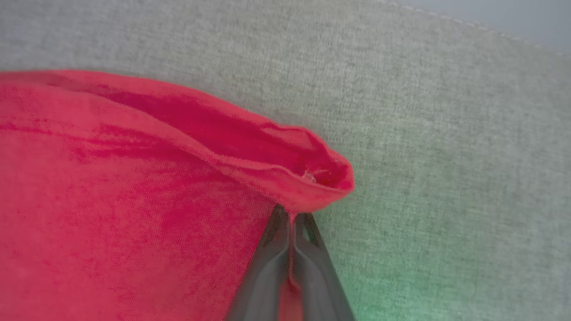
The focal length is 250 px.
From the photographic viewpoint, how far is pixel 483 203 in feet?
0.354

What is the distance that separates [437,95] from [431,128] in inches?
0.63

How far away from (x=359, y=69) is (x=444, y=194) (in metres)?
0.069

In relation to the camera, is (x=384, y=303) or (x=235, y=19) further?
(x=235, y=19)

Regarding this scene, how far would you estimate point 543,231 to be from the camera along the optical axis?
4.17 inches

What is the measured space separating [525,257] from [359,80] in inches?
4.26

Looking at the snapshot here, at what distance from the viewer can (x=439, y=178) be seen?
0.110 meters

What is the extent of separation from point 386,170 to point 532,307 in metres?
0.086

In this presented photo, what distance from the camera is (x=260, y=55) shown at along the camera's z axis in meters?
0.121

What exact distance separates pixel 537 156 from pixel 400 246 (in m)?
0.079

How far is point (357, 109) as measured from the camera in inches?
4.63

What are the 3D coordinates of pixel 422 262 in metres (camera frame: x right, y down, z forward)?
(0.058, 0.043, 0.103)

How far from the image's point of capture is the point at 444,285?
101 mm

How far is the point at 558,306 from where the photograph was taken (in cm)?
9.8

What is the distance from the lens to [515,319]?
10.0 cm

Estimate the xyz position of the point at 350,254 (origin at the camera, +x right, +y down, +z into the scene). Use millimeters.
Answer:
(27, 39, 103)

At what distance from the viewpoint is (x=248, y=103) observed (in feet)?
0.379

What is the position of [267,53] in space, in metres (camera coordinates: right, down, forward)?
(-0.008, -0.052, 0.121)
